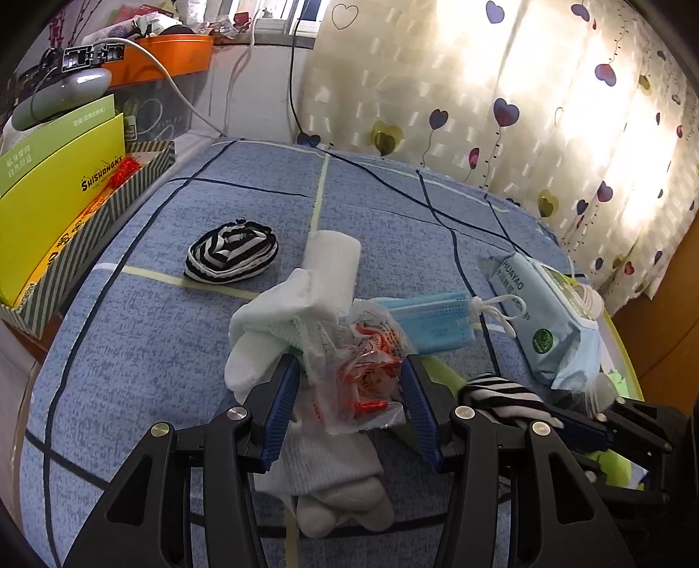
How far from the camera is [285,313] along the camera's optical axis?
0.372ft

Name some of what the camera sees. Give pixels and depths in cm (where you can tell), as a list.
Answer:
- crinkly clear plastic packet (363, 376)
- grey sock (335, 481): 9.0 cm
- white sock (302, 301): 11.6 cm

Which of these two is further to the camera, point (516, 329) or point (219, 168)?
point (219, 168)

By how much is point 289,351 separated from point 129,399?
4.27 inches

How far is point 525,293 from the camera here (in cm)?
23.1

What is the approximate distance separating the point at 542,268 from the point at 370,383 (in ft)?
0.79

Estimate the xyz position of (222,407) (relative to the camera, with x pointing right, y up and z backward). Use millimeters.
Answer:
(-71, -65, -130)

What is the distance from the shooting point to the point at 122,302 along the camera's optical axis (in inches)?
5.72

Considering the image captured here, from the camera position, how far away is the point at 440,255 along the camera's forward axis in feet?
0.96

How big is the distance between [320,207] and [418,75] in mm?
323

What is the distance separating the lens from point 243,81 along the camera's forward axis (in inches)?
15.07

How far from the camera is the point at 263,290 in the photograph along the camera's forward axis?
0.639 feet

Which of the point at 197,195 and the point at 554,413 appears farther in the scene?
the point at 197,195

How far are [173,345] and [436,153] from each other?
0.53 meters

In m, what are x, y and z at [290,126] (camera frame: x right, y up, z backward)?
(-0.113, 0.330, -0.452)

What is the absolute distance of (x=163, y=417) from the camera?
0.369 ft

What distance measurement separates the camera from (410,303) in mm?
165

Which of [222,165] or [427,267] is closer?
[427,267]
